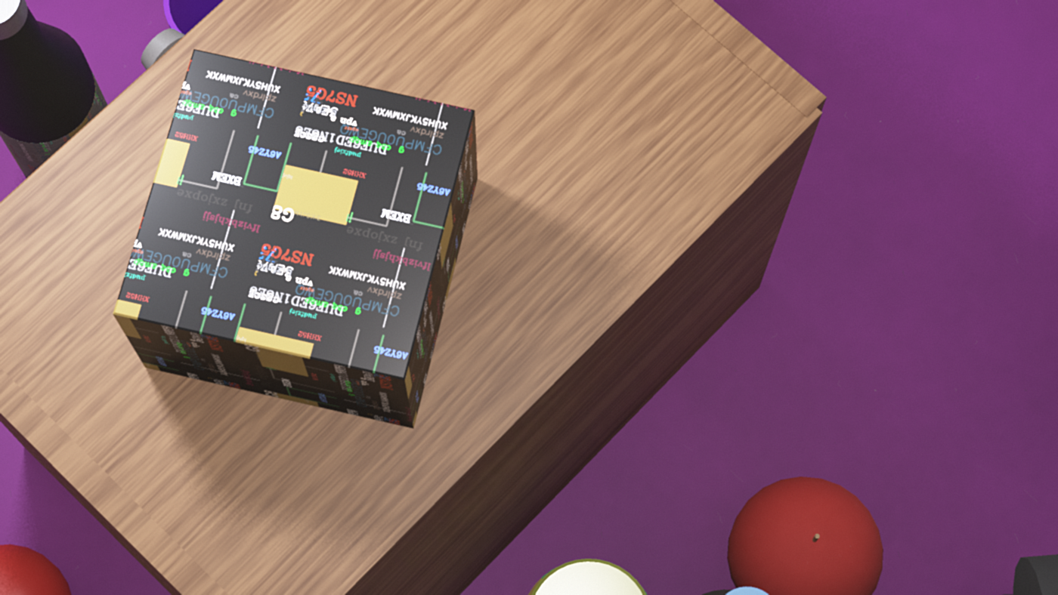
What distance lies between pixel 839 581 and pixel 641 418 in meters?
0.161

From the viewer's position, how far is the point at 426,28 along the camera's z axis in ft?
3.273

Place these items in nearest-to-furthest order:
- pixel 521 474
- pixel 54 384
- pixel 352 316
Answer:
pixel 352 316 → pixel 54 384 → pixel 521 474

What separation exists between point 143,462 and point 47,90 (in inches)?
10.18

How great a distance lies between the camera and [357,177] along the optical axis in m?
0.887

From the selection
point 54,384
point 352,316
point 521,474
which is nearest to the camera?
point 352,316

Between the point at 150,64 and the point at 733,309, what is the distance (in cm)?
36.6

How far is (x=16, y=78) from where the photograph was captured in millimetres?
1087

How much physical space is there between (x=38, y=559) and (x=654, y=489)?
0.341 meters

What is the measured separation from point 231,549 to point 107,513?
5.7 centimetres

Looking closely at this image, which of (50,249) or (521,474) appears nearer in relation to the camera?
(50,249)

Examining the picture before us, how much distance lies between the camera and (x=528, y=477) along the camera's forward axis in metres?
1.077

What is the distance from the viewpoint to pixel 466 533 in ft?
3.449

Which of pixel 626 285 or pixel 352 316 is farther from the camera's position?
pixel 626 285

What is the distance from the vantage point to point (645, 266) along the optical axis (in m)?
0.963

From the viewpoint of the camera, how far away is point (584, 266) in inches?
37.89

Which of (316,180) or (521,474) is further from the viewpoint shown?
(521,474)

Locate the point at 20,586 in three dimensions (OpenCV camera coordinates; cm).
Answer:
(-26.7, 15.2, 111.6)

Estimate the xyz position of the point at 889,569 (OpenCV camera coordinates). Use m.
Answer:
(0.201, 0.152, 1.188)

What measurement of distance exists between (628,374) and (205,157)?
0.955 ft

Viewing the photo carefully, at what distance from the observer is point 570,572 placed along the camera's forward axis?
1.076 m

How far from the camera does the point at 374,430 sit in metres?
0.938

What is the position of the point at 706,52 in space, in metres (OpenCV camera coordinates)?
(0.083, -0.115, 0.995)
